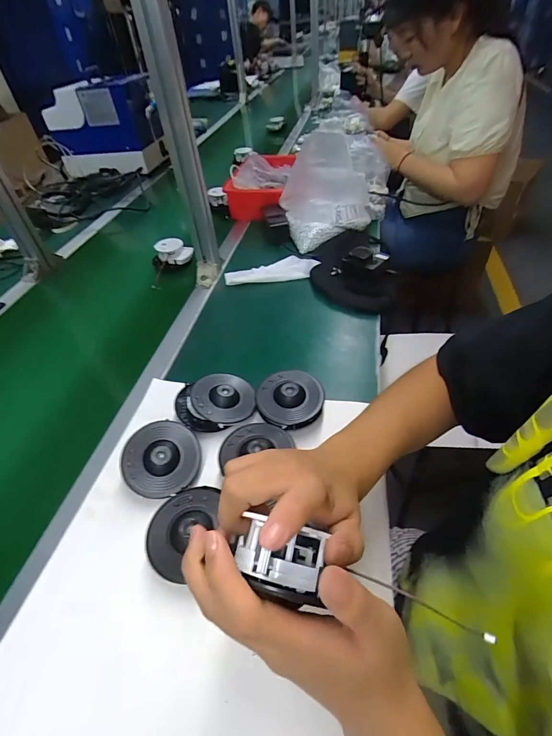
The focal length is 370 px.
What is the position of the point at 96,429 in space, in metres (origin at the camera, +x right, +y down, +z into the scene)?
(-0.485, 0.165, 1.001)

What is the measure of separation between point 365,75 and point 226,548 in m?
2.52

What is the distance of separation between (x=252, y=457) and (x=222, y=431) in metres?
0.23

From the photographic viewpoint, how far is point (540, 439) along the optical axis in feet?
0.93

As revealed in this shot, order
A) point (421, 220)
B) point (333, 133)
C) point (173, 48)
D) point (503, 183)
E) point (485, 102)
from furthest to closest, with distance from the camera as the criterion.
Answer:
point (421, 220) → point (503, 183) → point (485, 102) → point (333, 133) → point (173, 48)

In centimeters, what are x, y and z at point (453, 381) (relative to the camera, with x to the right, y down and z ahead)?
(19.4, 1.5, 40.5)

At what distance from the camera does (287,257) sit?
848 millimetres

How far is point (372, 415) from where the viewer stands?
1.255 ft

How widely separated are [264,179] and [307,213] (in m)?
0.17

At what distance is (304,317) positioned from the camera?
2.334 feet

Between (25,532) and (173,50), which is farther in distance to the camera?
(25,532)

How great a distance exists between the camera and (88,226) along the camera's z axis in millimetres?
1055

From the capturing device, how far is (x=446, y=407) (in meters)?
0.40

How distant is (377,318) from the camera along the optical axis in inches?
27.13

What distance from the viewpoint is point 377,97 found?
2.00 meters

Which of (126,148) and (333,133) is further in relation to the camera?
(126,148)

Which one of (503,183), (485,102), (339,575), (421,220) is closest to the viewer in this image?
(339,575)

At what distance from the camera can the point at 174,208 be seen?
1.47 meters

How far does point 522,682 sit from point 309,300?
608mm

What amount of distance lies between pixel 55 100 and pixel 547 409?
161.6cm

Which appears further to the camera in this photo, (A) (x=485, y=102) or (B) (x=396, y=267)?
(B) (x=396, y=267)

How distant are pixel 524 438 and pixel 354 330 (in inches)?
15.59

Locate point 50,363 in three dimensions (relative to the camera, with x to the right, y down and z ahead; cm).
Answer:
(-56.3, -1.0, 92.4)
